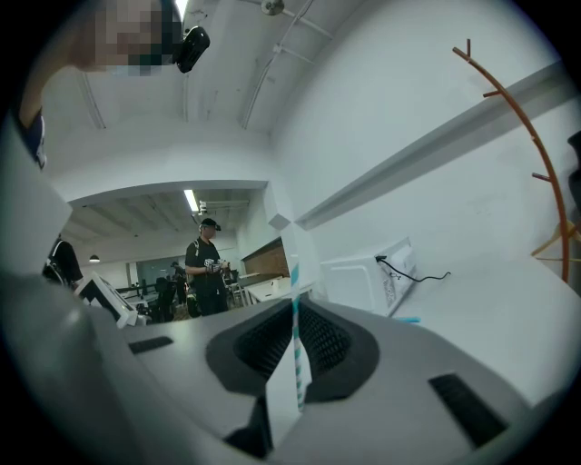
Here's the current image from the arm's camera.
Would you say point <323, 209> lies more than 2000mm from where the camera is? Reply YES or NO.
NO
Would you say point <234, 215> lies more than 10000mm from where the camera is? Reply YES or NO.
NO
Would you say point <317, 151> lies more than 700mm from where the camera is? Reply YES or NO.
YES
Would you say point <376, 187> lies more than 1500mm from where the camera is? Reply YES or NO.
NO
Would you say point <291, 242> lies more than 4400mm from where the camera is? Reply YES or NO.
NO
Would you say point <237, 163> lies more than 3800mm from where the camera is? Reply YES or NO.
NO
